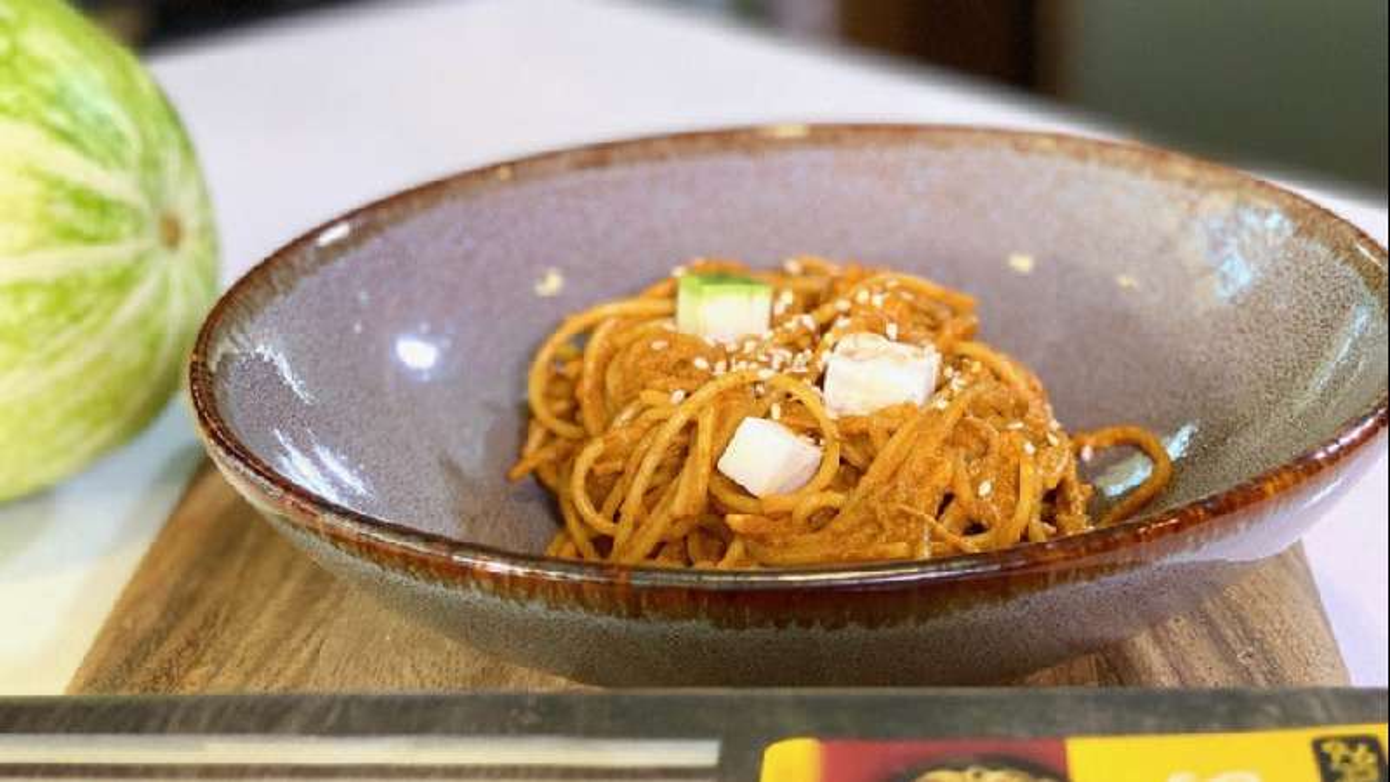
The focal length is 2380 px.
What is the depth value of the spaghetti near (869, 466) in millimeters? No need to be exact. About 454 mm
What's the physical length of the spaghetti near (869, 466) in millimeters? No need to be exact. About 125 mm
